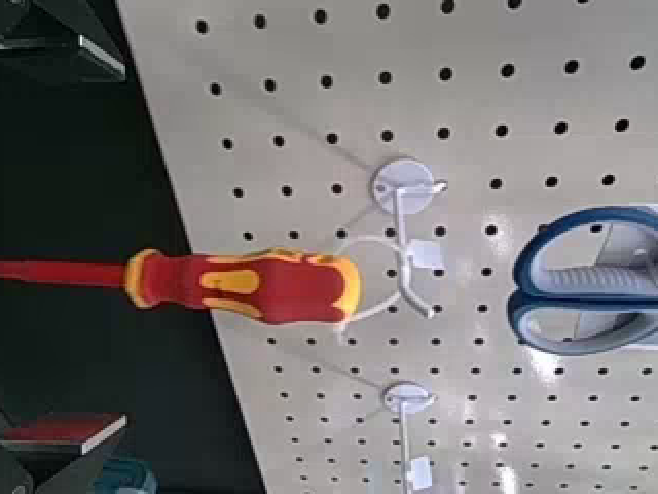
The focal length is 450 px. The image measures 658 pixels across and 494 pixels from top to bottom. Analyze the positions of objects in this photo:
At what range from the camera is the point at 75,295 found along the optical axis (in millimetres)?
343

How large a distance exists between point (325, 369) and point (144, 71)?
225 millimetres

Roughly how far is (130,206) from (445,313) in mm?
216

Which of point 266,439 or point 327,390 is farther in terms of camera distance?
point 266,439

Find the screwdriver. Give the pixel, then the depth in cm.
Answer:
[245, 283], 18.2 cm

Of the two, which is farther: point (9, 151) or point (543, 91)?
point (9, 151)

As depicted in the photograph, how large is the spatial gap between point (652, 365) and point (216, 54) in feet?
1.093

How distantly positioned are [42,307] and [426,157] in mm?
316

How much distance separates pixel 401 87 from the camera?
219 mm

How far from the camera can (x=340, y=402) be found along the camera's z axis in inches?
13.66

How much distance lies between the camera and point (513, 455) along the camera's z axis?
360mm

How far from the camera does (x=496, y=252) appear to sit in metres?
0.260

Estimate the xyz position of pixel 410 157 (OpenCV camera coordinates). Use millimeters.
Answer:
(43, -48, 236)

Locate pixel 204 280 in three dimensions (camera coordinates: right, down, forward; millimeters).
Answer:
(-52, 14, 187)

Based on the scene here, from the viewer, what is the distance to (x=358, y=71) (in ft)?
0.713

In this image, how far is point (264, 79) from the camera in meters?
0.225

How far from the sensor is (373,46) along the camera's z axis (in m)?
0.211

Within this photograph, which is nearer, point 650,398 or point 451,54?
point 451,54
